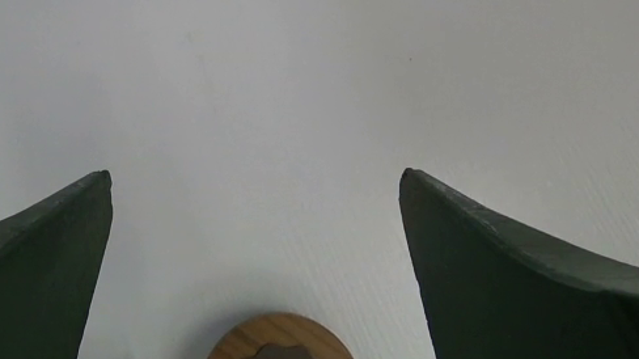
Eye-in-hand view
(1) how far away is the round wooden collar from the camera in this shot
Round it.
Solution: ~12in
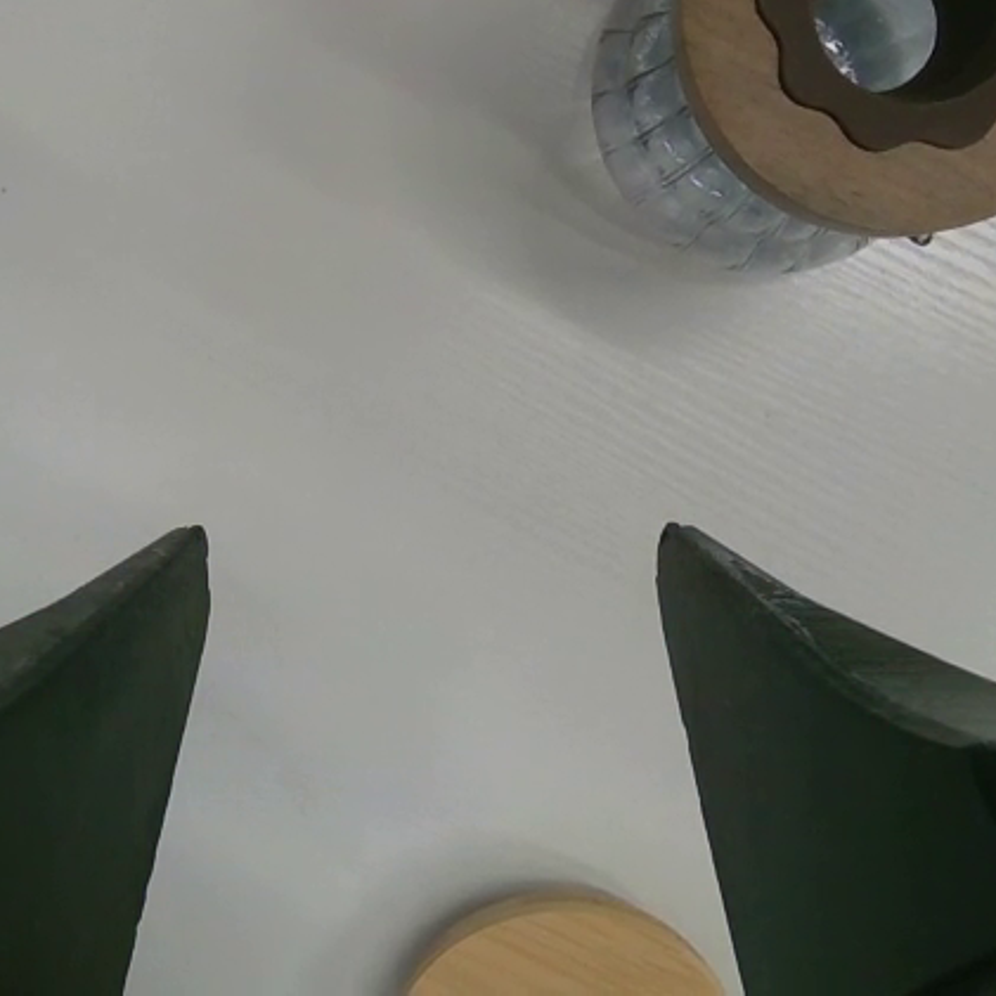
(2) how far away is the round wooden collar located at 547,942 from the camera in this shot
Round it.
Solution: ~12in
